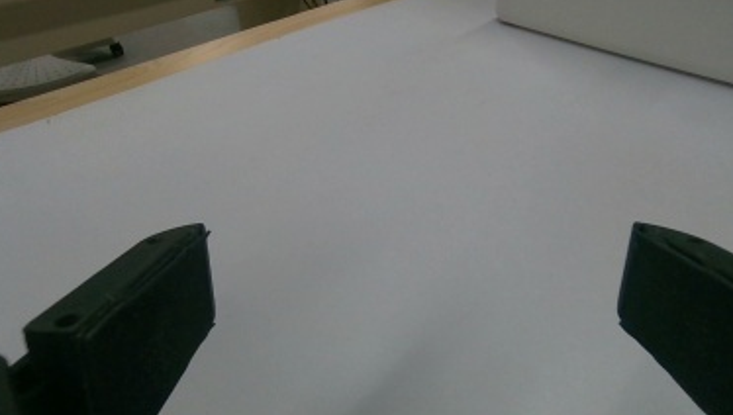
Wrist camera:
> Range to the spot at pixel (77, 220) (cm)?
23.4 cm.
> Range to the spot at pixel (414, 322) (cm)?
18.1 cm.
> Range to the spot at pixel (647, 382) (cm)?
15.8 cm.
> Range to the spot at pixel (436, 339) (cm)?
17.5 cm.
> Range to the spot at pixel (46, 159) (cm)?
27.7 cm.
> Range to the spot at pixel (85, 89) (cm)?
39.6 cm.
